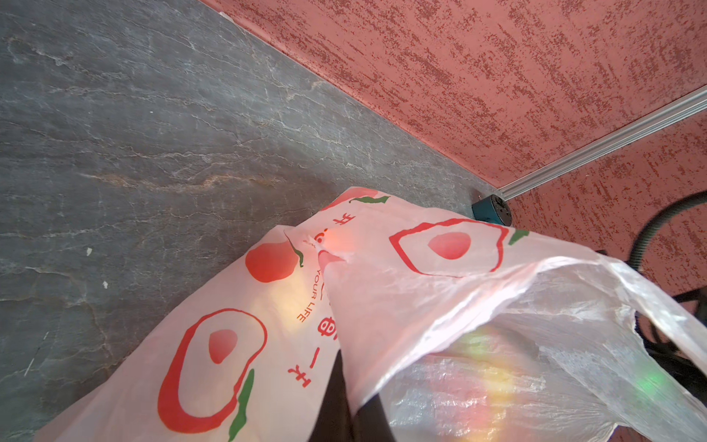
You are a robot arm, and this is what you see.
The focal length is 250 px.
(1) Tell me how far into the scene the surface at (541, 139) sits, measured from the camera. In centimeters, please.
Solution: Close to 66.1 cm.
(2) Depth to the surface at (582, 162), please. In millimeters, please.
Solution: It's roughly 709 mm from the lens.
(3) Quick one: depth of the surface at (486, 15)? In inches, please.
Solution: Approximately 16.2 in.
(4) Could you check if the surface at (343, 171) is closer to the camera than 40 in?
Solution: Yes.
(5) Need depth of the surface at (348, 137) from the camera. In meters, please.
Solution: It's roughly 0.454 m from the lens.
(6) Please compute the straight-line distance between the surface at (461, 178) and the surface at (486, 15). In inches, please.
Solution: The distance is about 13.5 in.
